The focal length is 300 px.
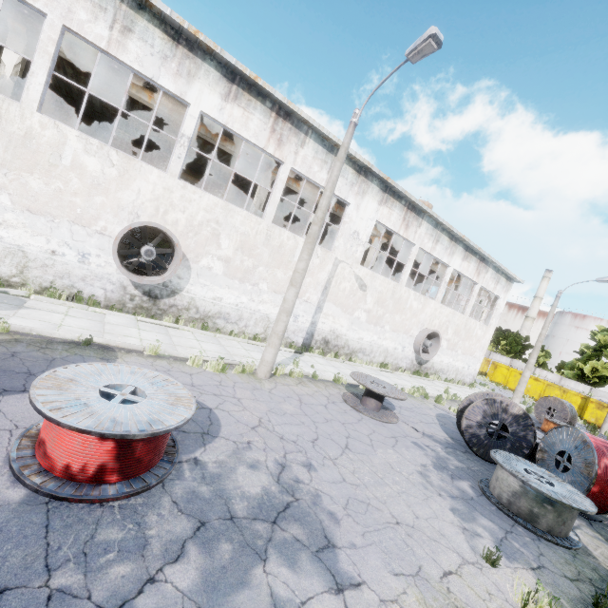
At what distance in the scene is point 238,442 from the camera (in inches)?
230

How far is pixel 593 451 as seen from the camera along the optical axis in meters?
8.04

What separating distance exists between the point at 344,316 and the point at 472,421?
27.8 feet

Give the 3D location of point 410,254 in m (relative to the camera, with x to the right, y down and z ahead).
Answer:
(6.63, -3.09, 18.86)

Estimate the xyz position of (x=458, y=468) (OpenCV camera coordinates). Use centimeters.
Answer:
(423, 452, 833)

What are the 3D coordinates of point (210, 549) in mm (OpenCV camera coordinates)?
(-1087, 2853, 3531)

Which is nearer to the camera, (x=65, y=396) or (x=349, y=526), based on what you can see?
(x=65, y=396)

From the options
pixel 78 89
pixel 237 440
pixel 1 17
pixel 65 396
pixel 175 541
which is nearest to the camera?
pixel 175 541

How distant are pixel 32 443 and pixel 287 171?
489 inches

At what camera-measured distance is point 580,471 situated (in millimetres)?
8180

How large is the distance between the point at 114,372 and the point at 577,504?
946 cm

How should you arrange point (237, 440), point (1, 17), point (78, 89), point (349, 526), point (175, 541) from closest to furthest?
point (175, 541) → point (349, 526) → point (237, 440) → point (1, 17) → point (78, 89)

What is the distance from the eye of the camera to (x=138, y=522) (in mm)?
3535

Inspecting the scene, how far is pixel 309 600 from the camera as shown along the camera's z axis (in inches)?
132

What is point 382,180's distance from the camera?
52.7ft

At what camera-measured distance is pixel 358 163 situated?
1513 cm

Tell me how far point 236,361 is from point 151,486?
6.09m

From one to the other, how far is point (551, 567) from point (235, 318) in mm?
11932

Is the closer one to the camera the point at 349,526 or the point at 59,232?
the point at 349,526

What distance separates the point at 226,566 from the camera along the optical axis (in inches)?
134

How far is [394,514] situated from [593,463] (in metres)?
6.48

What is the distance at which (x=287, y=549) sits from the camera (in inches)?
153

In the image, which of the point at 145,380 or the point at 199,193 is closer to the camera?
the point at 145,380
